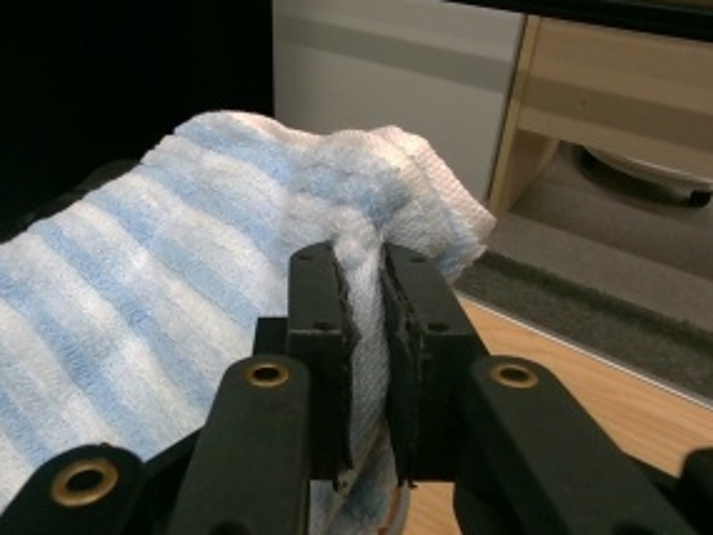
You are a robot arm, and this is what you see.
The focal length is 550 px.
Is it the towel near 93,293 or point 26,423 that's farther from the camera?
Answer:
towel near 93,293
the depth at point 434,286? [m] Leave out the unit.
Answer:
0.092
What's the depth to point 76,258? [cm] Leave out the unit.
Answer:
13.2
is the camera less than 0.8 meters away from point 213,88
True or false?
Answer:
false
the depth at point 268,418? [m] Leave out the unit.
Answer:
0.061
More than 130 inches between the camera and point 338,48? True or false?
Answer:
false
